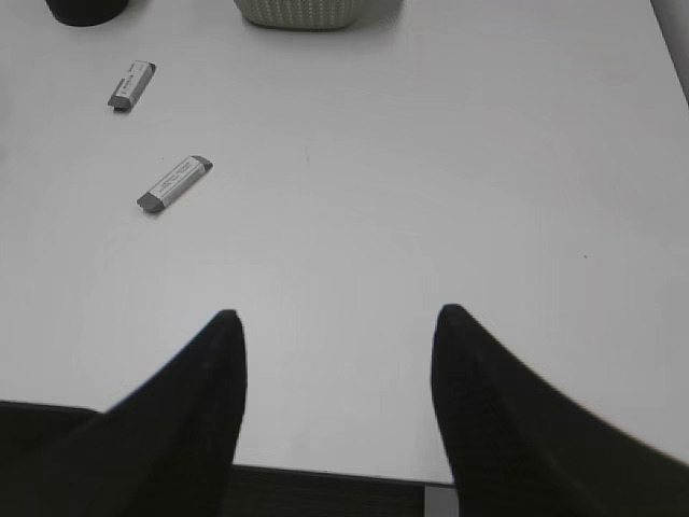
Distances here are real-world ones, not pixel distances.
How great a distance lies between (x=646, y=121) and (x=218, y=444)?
1.537 ft

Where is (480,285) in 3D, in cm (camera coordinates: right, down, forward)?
(9.3, 3.3, 36.8)

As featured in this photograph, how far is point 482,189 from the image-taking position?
41.3cm

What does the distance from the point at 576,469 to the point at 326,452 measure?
0.27 m

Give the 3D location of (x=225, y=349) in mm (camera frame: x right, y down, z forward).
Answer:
(-23, 21, 101)

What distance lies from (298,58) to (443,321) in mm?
430

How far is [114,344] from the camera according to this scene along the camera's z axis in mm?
347

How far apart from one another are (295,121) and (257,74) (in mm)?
69

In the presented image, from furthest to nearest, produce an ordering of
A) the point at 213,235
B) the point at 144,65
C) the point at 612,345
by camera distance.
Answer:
the point at 144,65 → the point at 213,235 → the point at 612,345

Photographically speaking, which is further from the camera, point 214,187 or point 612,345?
point 214,187

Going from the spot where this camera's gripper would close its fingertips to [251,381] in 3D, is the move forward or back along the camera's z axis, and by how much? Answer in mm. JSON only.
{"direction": "forward", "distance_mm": 212}

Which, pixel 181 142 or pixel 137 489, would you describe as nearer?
pixel 137 489

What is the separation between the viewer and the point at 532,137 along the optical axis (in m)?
0.44

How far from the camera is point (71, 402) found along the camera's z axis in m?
0.33

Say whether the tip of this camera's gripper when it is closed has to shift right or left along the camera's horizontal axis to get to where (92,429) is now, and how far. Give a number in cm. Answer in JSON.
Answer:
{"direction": "left", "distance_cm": 3.5}

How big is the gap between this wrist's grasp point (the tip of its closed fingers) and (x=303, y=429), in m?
0.22

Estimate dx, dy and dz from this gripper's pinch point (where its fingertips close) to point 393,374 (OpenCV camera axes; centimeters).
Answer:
(3.1, 6.1, 21.5)

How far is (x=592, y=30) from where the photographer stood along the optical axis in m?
0.51

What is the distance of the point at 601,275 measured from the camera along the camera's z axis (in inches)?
14.69

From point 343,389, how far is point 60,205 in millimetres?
258

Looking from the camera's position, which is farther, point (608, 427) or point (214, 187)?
point (214, 187)

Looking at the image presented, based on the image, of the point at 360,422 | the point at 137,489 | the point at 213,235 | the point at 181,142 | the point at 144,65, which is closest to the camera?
the point at 137,489

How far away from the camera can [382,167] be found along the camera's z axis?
424mm

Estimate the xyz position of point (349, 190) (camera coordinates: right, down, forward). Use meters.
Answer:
(0.002, -0.038, 0.412)

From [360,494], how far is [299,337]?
10.2 centimetres

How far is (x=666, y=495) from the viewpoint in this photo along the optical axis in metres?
0.06

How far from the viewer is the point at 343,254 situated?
0.38 meters
